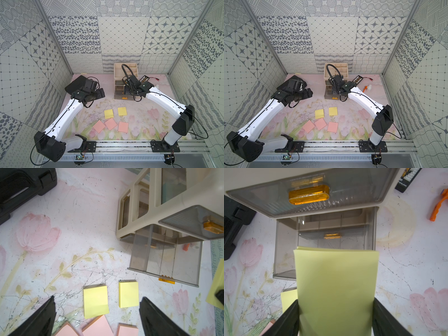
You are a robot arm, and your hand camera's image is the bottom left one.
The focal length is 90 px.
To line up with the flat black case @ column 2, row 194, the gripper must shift left.
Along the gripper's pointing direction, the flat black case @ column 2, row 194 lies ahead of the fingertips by 19.7 cm.
